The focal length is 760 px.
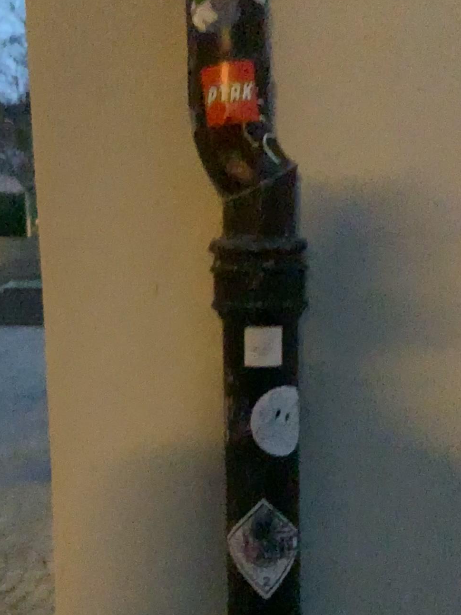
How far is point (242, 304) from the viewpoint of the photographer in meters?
0.95

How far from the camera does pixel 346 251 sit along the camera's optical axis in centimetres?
104

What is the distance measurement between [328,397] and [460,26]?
0.52 metres

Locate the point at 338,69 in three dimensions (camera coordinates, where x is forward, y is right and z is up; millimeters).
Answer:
(1012, 142, 312)

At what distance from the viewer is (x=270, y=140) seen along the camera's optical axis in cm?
98

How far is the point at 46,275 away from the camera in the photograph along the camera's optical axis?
111cm

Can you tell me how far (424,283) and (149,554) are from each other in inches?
21.8

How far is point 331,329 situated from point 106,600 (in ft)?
1.72

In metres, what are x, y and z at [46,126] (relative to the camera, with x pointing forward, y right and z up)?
(1.09, -0.26, 0.25)

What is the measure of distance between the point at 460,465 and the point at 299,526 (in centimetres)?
24

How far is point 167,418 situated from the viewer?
1087mm

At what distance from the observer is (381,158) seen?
39.9 inches

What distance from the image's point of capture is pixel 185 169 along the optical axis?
105cm

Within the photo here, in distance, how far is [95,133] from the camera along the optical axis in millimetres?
1063

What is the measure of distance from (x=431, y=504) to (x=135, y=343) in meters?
0.47

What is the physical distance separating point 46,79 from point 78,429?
495mm

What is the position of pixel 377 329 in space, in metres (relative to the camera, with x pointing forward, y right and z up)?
(1.04, 0.20, -0.03)

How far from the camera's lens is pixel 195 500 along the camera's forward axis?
43.1 inches

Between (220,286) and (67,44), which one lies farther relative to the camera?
(67,44)
